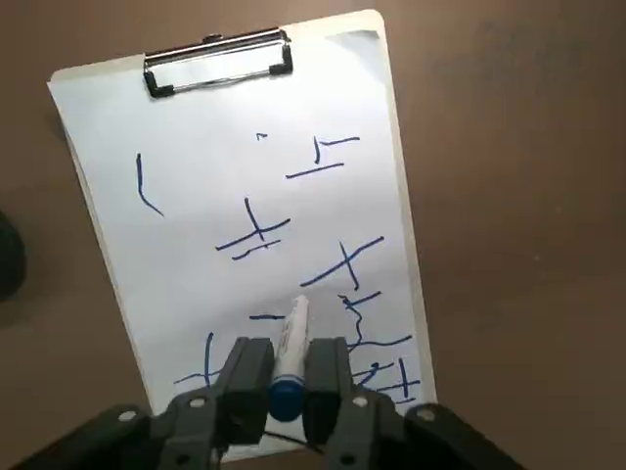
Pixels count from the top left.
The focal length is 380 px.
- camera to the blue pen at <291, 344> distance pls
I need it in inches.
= 5.9
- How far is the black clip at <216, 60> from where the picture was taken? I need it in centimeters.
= 24.5
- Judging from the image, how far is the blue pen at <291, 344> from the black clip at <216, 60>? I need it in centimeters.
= 19.2
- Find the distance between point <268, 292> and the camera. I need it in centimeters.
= 27.9
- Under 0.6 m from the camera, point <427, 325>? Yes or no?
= Yes
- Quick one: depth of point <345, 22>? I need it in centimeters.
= 24.5
